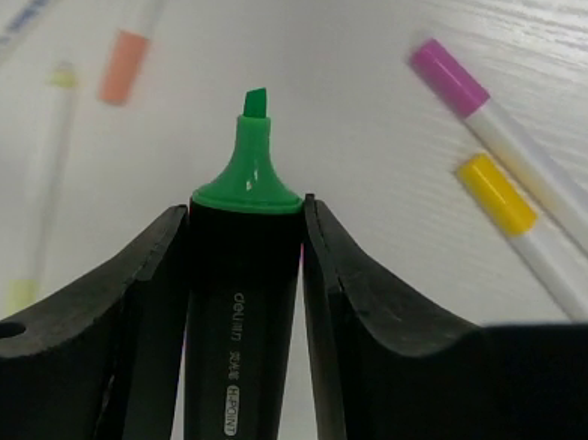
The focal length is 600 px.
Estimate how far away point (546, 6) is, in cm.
21.3
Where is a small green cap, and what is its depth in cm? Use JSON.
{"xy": [250, 186], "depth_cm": 13.8}
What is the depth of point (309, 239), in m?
0.12
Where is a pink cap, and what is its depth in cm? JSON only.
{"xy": [430, 60], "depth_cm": 21.6}
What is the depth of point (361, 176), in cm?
22.9
